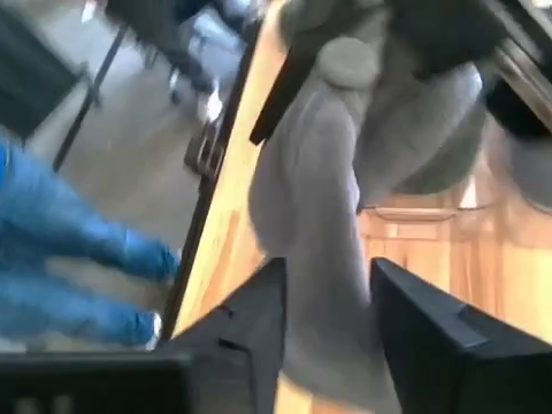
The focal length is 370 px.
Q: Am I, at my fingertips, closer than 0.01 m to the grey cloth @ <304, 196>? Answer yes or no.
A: No.
